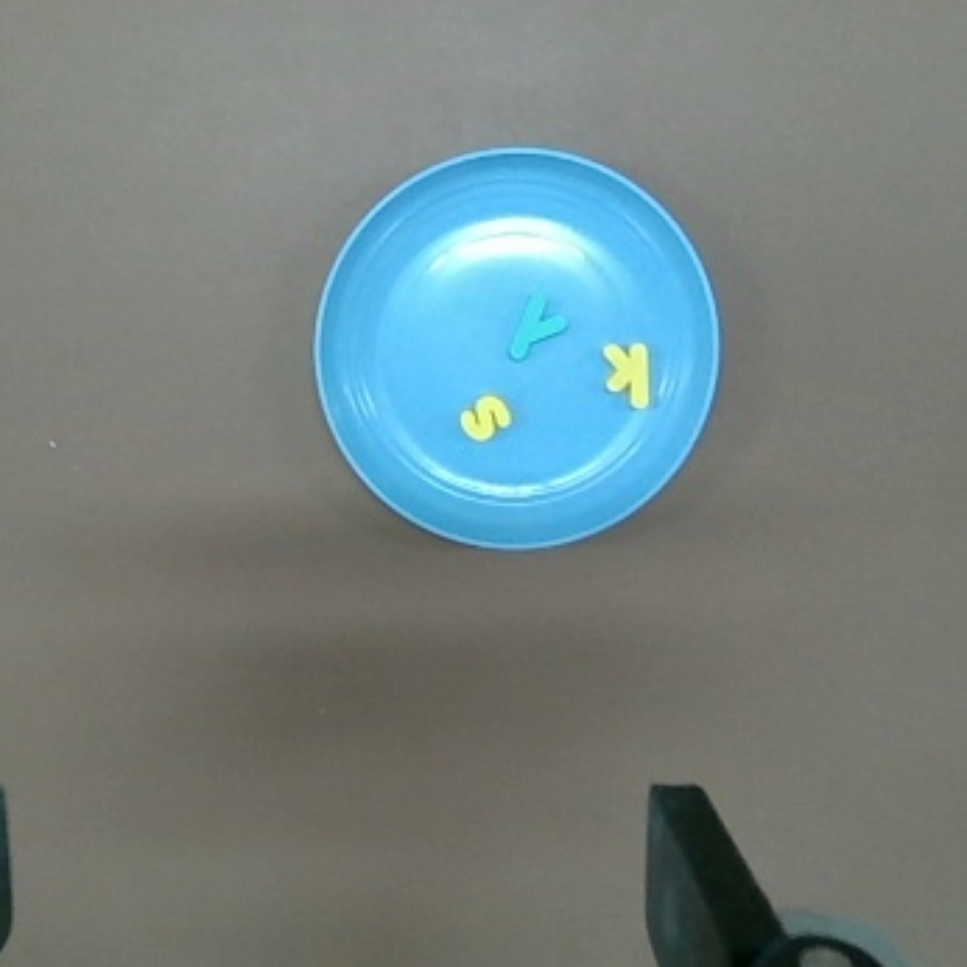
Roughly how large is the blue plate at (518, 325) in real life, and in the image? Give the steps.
Physical size: about 19.6 cm
Opposite edges: (317, 347), (716, 347)
Size in the image = 716 - 317 = 399 px
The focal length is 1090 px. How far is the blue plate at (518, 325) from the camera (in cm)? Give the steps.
Distance = focal length * physical size / size in the image = 1090 * 19.6 / 399 = 53.5 cm
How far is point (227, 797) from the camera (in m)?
0.59
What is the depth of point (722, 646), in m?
0.57
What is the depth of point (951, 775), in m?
0.57
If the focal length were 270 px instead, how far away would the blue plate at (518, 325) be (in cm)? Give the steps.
Distance = focal length * physical size / size in the image = 270 * 19.6 / 399 = 13.3 cm
